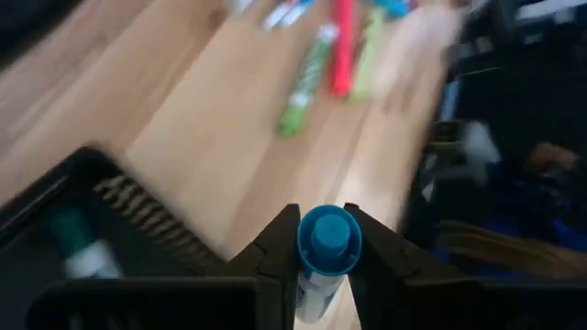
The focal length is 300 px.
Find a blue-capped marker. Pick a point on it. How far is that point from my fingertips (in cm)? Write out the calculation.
Where the fingertips would meet: pixel (322, 219), depth: about 11.0 cm
Blue-capped marker: pixel (328, 230), depth: about 7.7 cm
Forward = object depth - fingertip depth = 7.7 - 11.0 = -3.3 cm
Right of the fingertips: about -0.1 cm
Down from the fingertips: about -0.3 cm
Distance = sqrt(forward^2 + right^2 + down^2) = sqrt((-3.3)^2 + (-0.1)^2 + (-0.3)^2) = 3.3 cm
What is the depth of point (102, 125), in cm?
17.5
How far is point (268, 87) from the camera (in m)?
0.254
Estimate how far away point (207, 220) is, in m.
0.221
